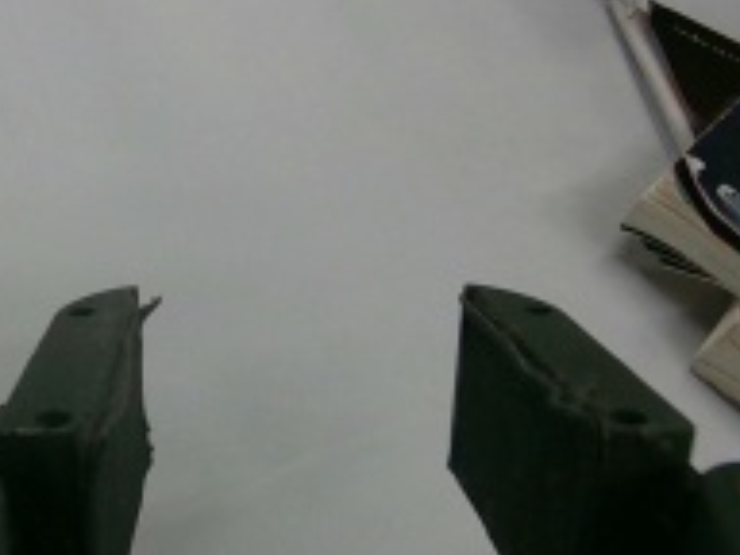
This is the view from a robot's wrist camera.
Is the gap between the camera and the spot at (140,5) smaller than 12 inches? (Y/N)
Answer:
Y
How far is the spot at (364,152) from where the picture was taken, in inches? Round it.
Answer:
9
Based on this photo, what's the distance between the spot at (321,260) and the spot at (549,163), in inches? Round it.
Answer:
4
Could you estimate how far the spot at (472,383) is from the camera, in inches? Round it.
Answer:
4
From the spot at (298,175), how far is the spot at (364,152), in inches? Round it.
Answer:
1
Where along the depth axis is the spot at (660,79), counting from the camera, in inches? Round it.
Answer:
12
